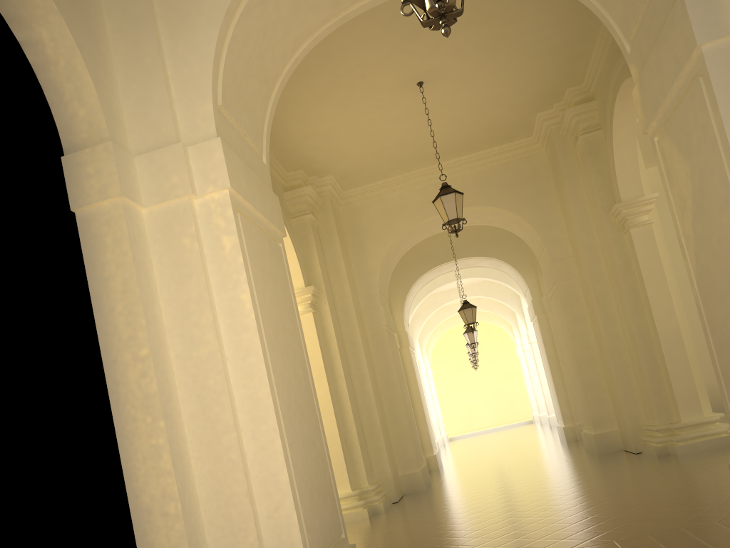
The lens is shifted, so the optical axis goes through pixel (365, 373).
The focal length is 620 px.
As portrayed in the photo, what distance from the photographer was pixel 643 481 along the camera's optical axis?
834 cm

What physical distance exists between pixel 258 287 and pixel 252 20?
7.79 feet

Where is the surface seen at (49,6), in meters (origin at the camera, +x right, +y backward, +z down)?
(-2.24, -4.42, -2.60)

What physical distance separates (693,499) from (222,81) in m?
6.18

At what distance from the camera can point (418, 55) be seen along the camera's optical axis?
905 centimetres

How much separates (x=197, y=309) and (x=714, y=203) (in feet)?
13.3

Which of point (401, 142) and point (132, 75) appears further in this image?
point (401, 142)

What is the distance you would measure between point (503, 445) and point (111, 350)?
1798 centimetres

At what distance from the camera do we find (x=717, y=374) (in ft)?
18.1

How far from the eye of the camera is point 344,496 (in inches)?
432

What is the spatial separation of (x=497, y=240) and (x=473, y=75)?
25.7ft

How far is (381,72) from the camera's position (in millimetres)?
9280

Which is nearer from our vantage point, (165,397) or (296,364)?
(165,397)

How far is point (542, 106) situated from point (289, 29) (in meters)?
7.09

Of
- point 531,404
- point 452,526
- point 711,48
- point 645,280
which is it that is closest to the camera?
point 711,48

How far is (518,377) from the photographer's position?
127 feet

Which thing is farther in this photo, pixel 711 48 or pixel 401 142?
pixel 401 142

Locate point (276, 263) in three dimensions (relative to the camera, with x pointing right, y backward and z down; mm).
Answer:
(-834, -5868, -1033)

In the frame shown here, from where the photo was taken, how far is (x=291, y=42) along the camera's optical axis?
6090mm

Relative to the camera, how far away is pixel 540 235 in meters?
12.8

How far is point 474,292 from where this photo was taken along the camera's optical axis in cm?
2650

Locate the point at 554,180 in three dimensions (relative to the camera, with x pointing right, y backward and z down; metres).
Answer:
(3.86, -12.68, -3.91)

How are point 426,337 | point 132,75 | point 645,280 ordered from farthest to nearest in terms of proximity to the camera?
point 426,337, point 645,280, point 132,75
